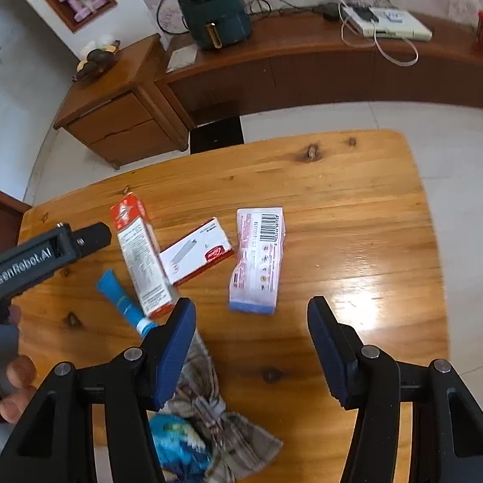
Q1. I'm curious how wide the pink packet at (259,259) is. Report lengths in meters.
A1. About 0.037 m

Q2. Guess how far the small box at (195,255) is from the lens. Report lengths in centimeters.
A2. About 23.6 cm

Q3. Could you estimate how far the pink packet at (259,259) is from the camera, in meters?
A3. About 0.213 m

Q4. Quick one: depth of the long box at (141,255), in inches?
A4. About 9.6 in

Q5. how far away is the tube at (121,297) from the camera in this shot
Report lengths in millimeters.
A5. About 247 mm

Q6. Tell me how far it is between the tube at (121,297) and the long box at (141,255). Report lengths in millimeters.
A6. About 57 mm

